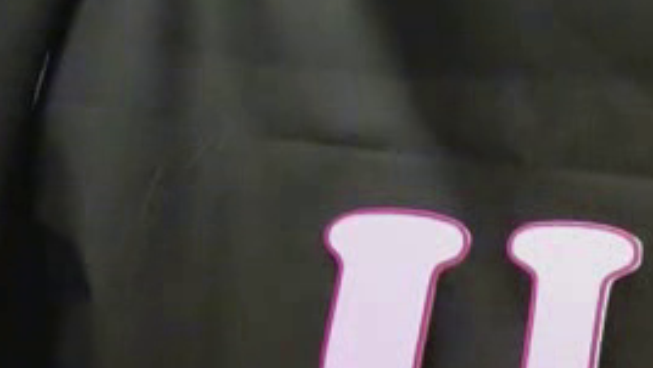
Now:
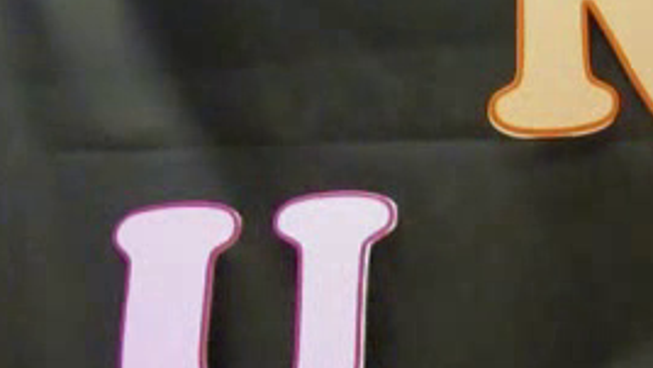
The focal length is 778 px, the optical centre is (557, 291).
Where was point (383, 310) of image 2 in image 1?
[614, 349]
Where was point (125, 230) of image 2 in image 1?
[338, 232]
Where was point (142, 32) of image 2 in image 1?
[380, 28]
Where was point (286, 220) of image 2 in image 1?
[522, 245]
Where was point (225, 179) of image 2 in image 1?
[455, 192]
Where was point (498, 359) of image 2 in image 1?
out of view
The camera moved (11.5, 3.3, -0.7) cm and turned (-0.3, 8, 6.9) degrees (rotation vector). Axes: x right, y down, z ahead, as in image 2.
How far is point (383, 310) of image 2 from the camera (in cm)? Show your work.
In image 1: (614, 349)
Lens distortion: too large to triangulate
Depth by eye ≈ 66.7 cm
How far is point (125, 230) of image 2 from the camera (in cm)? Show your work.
In image 1: (338, 232)
Lens distortion: too large to triangulate
Depth by eye ≈ 63.3 cm
